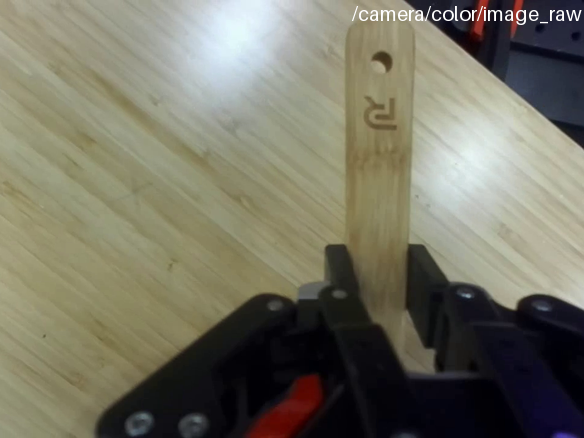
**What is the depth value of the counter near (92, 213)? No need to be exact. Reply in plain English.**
The counter near (92, 213) sits 25 centimeters from the camera.

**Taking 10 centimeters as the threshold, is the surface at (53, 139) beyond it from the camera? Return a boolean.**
True

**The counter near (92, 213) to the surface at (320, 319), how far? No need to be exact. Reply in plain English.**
The actual distance between the counter near (92, 213) and the surface at (320, 319) is close to 18 centimeters.

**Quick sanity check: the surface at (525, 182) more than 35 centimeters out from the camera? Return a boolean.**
False

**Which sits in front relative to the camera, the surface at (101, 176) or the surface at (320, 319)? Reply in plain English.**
Between the surface at (101, 176) and the surface at (320, 319), the one that comes first in depth is the surface at (320, 319).

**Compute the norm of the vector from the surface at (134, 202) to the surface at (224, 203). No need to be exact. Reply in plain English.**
The straight-line distance between the surface at (134, 202) and the surface at (224, 203) is 5 centimeters.

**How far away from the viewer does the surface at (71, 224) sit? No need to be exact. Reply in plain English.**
The camera's distance to the surface at (71, 224) comes out to 25 centimeters.

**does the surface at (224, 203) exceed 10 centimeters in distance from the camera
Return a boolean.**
True

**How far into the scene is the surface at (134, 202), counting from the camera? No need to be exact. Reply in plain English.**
From the lens, the surface at (134, 202) is about 25 centimeters away.

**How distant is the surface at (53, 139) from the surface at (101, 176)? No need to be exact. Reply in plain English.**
Straight-line distance, the surface at (101, 176) to the surface at (53, 139): 3 centimeters.

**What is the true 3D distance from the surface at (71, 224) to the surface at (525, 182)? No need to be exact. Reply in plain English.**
The distance separating the surface at (71, 224) and the surface at (525, 182) is roughly 25 centimeters.

